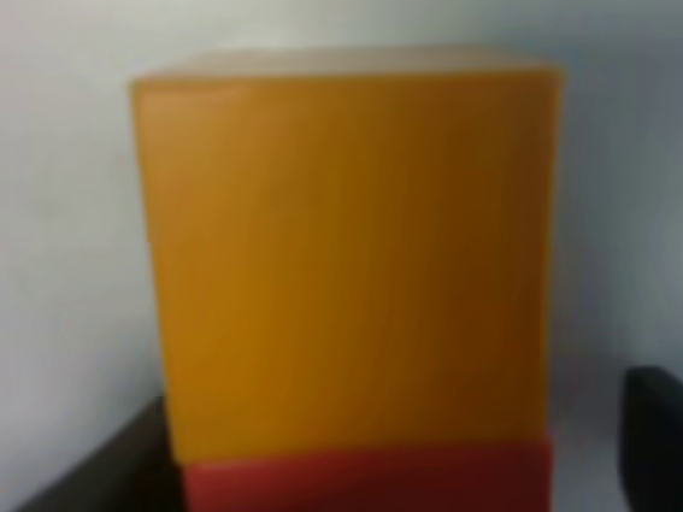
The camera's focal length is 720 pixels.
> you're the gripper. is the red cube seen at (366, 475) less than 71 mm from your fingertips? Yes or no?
yes
